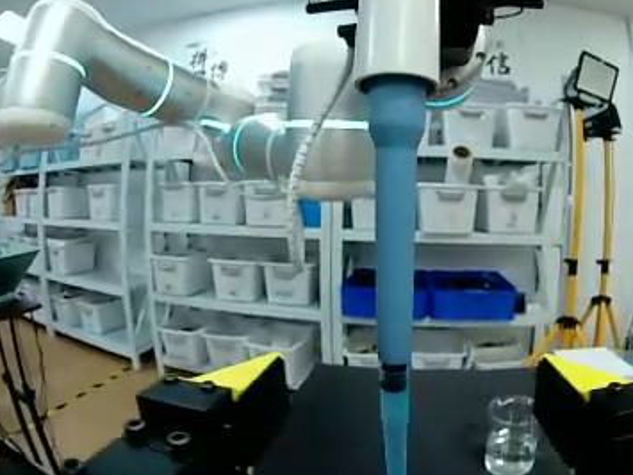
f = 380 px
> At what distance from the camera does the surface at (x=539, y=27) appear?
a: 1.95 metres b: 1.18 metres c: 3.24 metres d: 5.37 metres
a
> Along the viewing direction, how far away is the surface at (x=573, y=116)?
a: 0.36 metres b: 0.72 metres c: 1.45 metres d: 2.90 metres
c
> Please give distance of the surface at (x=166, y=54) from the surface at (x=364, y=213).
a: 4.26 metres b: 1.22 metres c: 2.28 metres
c
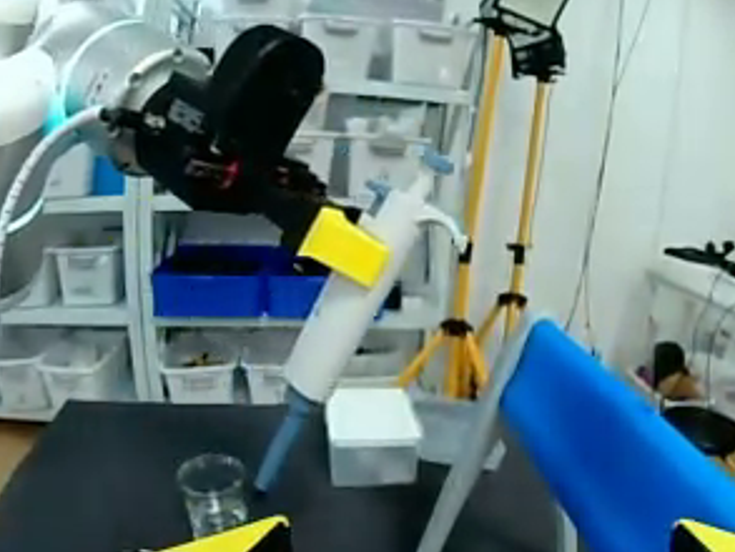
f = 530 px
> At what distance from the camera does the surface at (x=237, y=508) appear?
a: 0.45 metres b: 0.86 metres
a
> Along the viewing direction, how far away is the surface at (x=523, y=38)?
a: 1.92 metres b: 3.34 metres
a
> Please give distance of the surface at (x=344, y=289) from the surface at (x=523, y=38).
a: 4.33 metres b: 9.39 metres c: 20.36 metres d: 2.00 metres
d
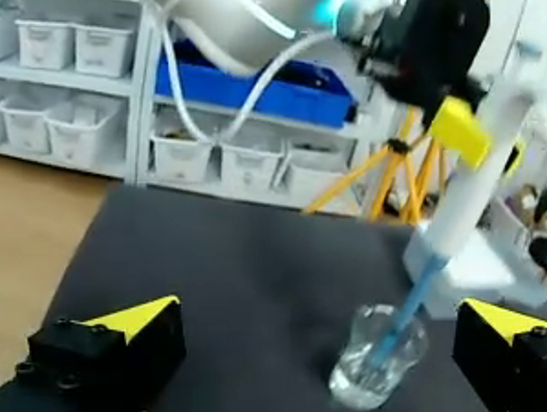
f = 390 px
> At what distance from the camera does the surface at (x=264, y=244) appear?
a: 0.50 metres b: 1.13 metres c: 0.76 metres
a
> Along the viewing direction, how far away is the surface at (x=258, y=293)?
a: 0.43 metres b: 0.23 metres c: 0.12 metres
a
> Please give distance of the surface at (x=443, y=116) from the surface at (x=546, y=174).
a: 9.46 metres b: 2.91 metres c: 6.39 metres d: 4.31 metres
b
